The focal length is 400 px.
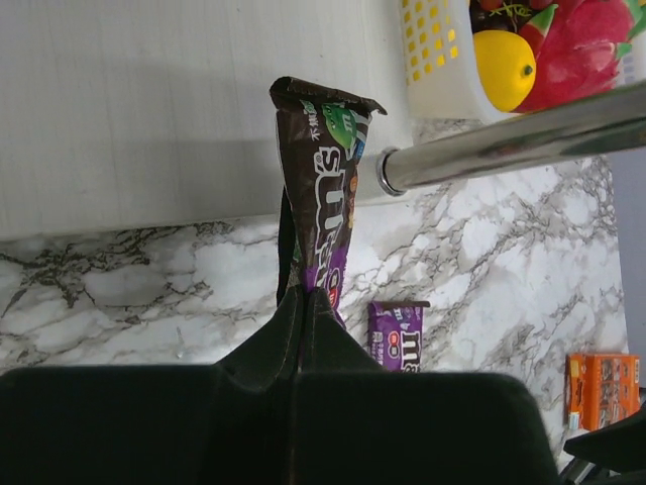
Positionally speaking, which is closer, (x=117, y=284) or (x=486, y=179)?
(x=117, y=284)

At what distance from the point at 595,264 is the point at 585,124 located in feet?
1.742

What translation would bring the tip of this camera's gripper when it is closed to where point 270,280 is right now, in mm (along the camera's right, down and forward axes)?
(-31, 4, 120)

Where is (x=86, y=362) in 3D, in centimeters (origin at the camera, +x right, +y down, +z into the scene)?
(-12.6, 6.0, 20.5)

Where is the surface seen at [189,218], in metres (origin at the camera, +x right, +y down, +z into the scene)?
(-0.060, -0.013, 0.173)

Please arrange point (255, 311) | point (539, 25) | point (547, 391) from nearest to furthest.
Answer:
point (255, 311), point (539, 25), point (547, 391)

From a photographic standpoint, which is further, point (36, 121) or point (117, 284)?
point (117, 284)

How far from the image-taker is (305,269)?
0.139 meters

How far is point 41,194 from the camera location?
142 mm

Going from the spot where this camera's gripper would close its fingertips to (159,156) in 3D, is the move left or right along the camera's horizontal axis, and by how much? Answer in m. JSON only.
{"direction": "left", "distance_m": 0.064}

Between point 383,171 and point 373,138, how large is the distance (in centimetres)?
2.0

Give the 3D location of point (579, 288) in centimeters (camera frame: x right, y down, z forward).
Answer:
(35.9, 5.8, 55.2)

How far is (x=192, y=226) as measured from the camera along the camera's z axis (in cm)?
23.9

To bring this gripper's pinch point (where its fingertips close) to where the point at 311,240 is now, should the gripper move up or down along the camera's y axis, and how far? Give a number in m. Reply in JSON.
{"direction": "up", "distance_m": 0.021}

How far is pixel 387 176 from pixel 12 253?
20.0cm

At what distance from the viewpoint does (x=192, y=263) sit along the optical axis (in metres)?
0.238

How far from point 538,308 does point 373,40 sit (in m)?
0.392

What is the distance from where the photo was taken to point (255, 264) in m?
0.263

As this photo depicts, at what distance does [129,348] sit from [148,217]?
0.309 ft

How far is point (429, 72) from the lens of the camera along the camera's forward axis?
272 millimetres

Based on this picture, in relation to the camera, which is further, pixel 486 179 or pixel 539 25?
pixel 486 179

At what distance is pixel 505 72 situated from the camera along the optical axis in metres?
0.290

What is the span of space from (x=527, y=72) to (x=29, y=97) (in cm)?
30.4

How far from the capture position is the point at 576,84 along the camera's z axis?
0.335m

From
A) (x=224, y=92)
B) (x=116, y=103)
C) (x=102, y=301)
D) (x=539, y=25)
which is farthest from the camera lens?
(x=539, y=25)

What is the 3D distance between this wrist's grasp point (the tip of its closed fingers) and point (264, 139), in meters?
0.088

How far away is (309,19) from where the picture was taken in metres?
0.212
